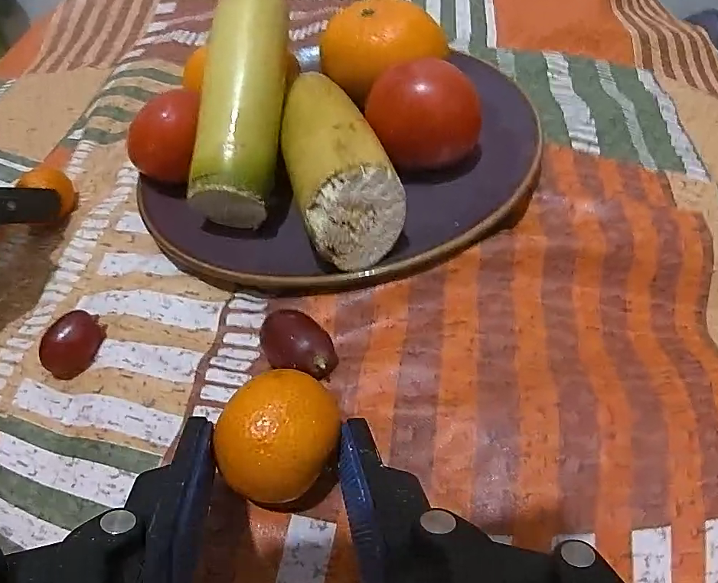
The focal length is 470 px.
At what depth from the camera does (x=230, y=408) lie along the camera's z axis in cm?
10.7

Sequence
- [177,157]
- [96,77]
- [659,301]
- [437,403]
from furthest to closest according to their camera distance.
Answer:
1. [96,77]
2. [177,157]
3. [659,301]
4. [437,403]

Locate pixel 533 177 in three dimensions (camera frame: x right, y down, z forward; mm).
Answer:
(69, -44, 172)

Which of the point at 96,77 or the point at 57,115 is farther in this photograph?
the point at 96,77

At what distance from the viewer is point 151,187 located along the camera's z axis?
20.7 cm

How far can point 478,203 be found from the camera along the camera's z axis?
0.17 meters

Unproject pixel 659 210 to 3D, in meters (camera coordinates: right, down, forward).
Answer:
(0.125, -0.034, 0.164)

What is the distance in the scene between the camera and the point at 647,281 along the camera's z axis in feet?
0.51

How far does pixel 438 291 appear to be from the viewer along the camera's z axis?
0.16 metres

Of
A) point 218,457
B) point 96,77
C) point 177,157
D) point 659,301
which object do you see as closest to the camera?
point 218,457

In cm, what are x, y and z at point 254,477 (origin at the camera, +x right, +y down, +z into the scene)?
(-2.3, 4.3, 10.1)

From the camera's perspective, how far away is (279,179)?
199 millimetres

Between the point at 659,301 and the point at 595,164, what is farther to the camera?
the point at 595,164

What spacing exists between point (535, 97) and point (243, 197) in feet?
0.56

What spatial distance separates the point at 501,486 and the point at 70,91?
402mm

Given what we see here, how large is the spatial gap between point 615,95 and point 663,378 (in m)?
0.19

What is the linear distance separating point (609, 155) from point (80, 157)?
11.99 inches

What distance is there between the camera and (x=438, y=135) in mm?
179

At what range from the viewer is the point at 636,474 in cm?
11.0

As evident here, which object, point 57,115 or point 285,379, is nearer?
point 285,379

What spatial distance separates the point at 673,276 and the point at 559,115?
109 millimetres

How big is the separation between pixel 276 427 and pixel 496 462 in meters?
0.06

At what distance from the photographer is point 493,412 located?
129mm
